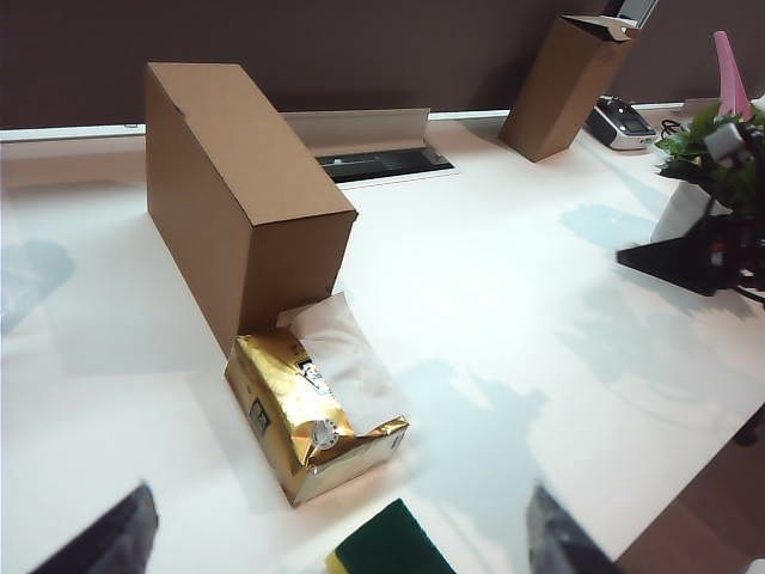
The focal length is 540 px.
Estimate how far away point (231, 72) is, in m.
0.537
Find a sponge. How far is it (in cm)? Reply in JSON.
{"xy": [391, 544], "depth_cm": 40.3}
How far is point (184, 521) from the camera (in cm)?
39.7
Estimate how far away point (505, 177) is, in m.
0.976
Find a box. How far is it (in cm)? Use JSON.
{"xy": [582, 53], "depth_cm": 92.9}
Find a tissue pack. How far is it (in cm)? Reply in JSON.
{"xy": [314, 451], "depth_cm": 40.6}
